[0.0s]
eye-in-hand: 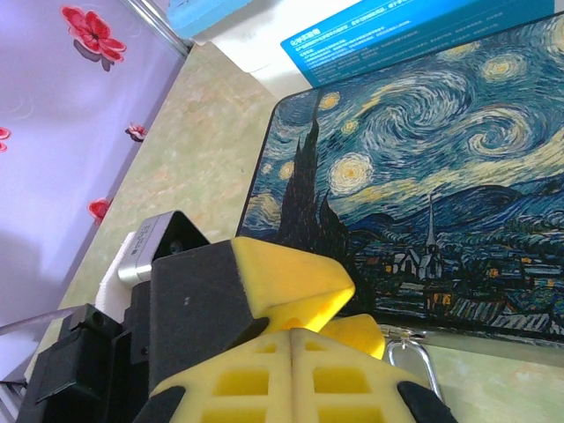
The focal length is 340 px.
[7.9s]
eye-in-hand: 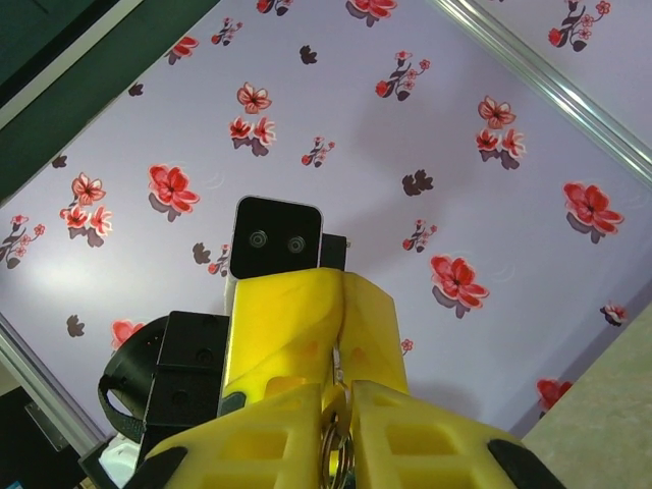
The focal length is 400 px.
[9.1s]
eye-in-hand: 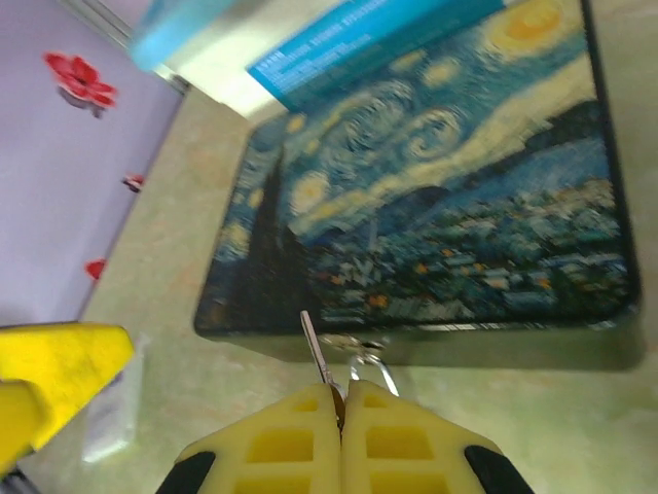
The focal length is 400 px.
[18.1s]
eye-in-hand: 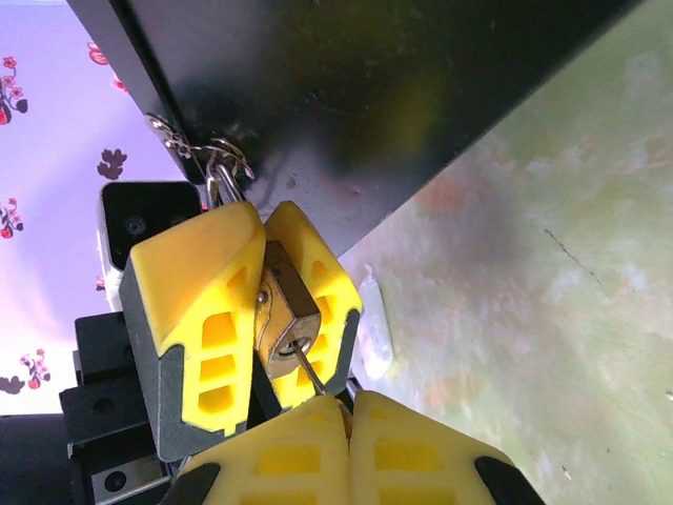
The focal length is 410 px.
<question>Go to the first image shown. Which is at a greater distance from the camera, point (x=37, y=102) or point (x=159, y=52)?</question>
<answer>point (x=159, y=52)</answer>
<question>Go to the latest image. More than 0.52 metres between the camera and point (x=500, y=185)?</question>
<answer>no</answer>
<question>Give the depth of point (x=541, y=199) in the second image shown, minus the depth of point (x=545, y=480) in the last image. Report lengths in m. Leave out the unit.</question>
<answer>0.521</answer>
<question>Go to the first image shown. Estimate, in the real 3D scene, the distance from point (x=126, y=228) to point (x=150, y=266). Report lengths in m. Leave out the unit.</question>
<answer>0.419</answer>
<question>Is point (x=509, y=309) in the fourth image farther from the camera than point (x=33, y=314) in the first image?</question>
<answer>no</answer>
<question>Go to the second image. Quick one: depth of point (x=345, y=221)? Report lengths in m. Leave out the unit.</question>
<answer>0.731</answer>
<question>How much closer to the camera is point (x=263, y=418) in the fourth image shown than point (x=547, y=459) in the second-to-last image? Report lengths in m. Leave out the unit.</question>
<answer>0.048</answer>
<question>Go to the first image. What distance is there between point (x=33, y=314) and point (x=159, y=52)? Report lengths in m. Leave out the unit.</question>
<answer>0.573</answer>
